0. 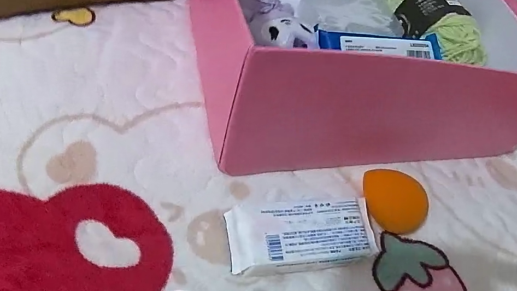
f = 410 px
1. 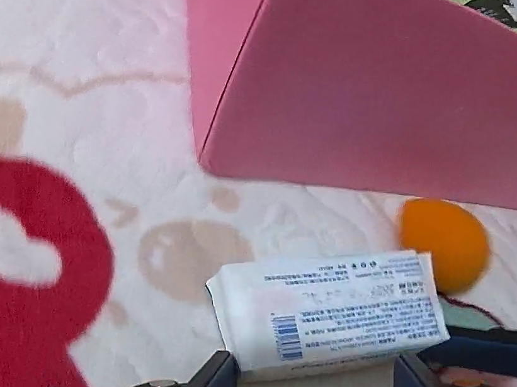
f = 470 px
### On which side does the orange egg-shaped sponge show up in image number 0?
Right

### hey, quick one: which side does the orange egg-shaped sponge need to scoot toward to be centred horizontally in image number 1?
Left

